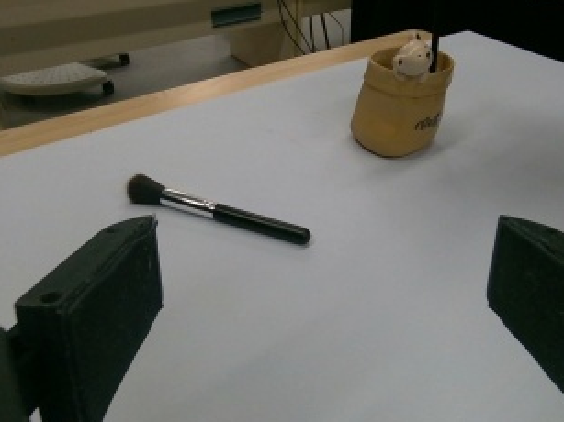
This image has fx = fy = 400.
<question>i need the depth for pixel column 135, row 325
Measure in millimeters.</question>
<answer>Pixel column 135, row 325 sits about 81 mm away.</answer>
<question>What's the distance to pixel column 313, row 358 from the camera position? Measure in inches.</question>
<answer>The camera is 8.6 in from pixel column 313, row 358.</answer>
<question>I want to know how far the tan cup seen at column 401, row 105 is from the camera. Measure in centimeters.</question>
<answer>The depth is 33.4 cm.</answer>
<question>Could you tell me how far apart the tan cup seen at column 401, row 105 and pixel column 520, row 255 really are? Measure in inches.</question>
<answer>Somewhere around 10.7 in.</answer>
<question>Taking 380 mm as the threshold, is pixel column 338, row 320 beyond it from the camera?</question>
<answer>No</answer>
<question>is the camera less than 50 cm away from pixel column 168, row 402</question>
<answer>Yes</answer>
